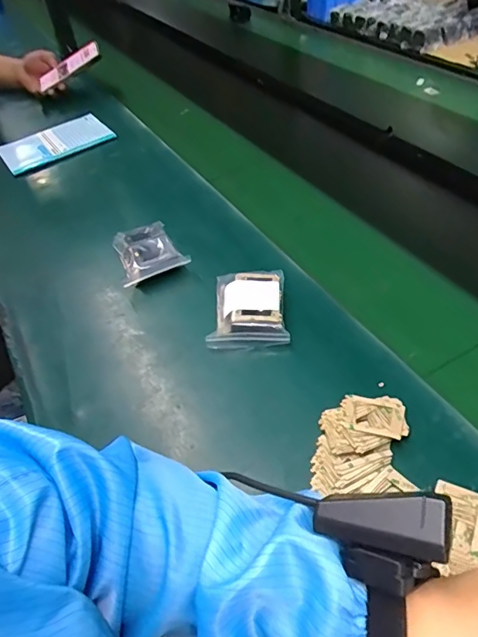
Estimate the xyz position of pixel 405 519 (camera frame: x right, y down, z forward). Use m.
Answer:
(0.085, 0.102, 0.240)

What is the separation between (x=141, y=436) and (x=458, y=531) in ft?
0.950

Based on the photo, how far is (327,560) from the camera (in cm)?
24.5

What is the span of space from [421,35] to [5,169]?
0.927 m

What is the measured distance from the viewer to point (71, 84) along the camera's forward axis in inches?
42.48

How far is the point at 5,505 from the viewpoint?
0.262m

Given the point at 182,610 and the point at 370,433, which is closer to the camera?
the point at 182,610

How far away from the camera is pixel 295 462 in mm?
424

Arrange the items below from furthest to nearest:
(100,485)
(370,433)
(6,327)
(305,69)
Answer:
(305,69) → (6,327) → (370,433) → (100,485)

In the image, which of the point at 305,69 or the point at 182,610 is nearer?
the point at 182,610

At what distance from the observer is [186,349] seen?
523 mm

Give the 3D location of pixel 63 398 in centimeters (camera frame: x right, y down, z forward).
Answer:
(-18.9, 8.6, 51.3)

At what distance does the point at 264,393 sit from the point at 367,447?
0.118 metres

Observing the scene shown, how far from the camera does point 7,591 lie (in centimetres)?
22.5

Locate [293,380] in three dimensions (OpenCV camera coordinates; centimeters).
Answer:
(5.6, 6.4, 48.4)

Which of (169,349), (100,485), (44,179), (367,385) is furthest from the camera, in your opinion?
(44,179)

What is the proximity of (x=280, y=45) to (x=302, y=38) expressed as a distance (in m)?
0.067

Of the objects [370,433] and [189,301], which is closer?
[370,433]

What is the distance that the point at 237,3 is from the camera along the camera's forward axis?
1.238 meters

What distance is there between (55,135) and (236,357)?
2.607ft

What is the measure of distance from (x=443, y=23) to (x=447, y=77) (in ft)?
0.720

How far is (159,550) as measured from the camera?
296 millimetres

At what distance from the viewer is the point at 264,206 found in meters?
1.709
